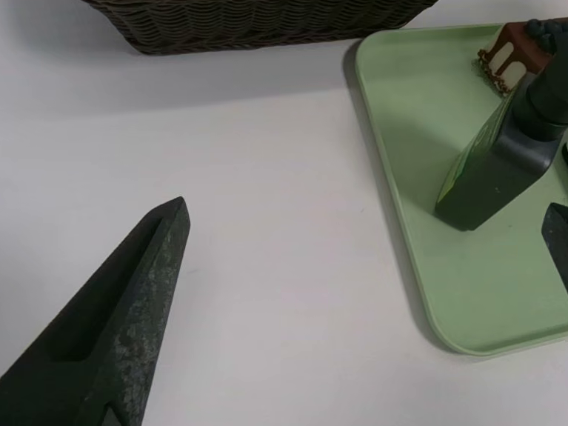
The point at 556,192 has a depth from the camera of 0.361 m.
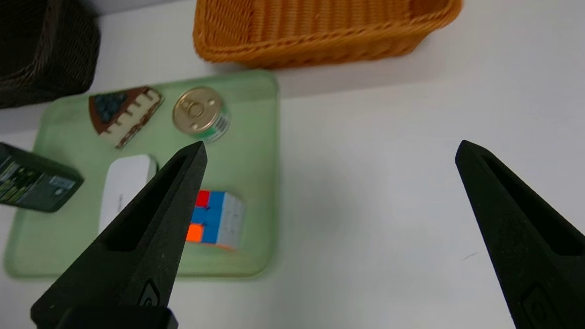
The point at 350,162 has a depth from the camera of 0.380 m.
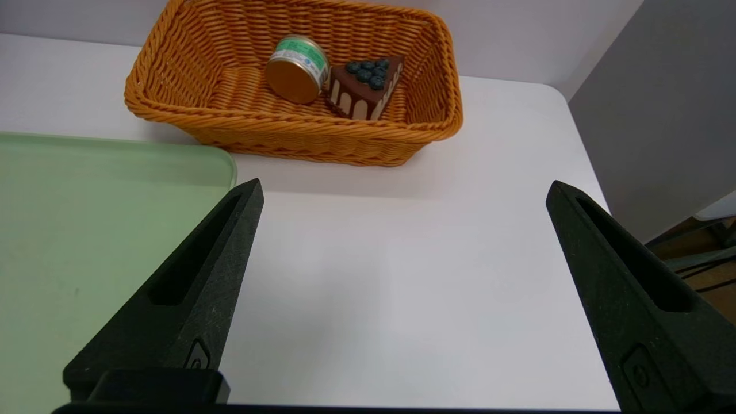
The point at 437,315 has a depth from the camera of 0.329 m.
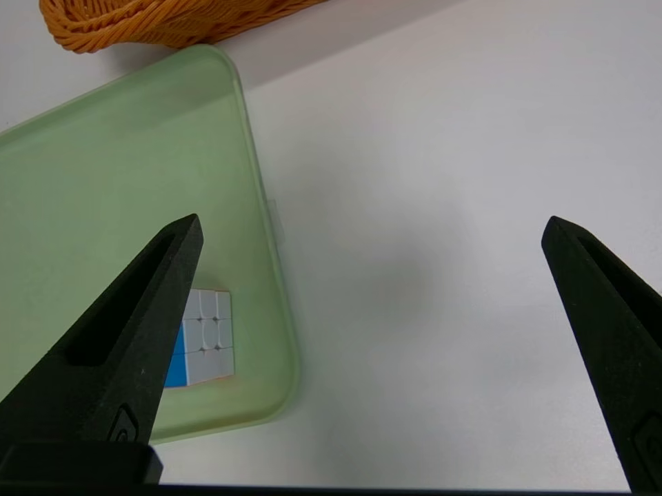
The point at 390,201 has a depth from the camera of 0.283 m.
